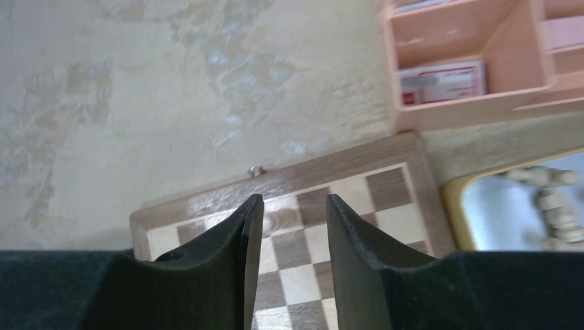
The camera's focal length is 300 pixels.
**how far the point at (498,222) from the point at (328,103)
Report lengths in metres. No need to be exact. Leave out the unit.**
0.18

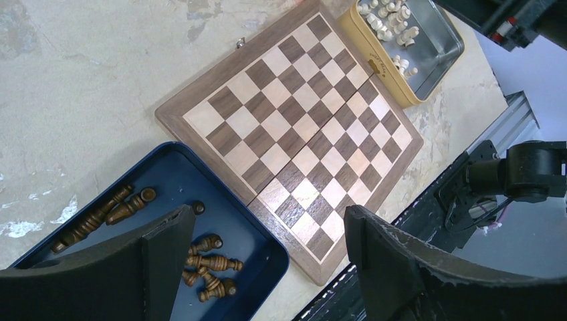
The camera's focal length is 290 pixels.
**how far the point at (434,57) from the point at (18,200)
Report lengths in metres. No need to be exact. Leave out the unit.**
0.63

